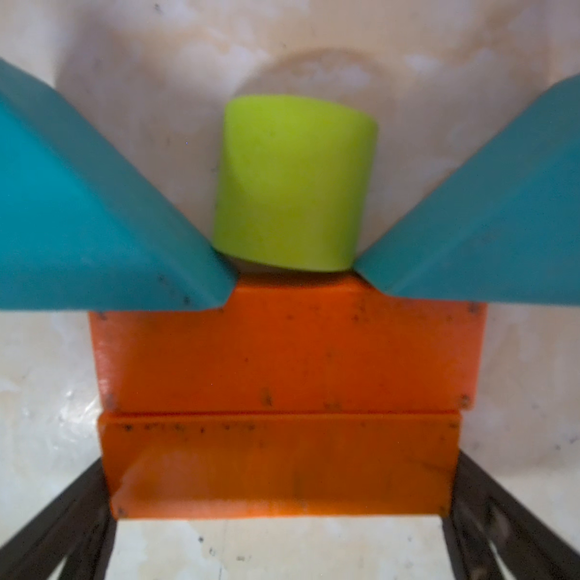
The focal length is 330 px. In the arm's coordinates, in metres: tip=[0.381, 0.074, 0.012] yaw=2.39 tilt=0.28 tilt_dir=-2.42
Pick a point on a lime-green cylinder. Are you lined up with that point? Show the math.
Lime-green cylinder: pixel (294, 184)
Spot straight below the gripper: (270, 473)
Offset right in the picture ≈ 0.003 m
Offset up in the picture ≈ 0.074 m
Picture right, in the arm's axes = (cos(yaw), sin(yaw)) = (cos(2.39), sin(2.39)) = (-0.731, 0.683)
Picture up, in the arm's axes = (-sin(yaw), cos(yaw)) = (-0.683, -0.731)
Move = offset right × picture right + offset up × picture up = 0.003 × (-0.731, 0.683) + 0.074 × (-0.683, -0.731) = (-0.053, -0.052) m
New position = tip + move = (0.381, 0.074) + (-0.053, -0.052) = (0.328, 0.022) m
Distance to move = √((-0.053)² + (-0.052)²) = 0.074 m
Lined up (within 0.02 m)? 0.074 ≥ 0.02, so no
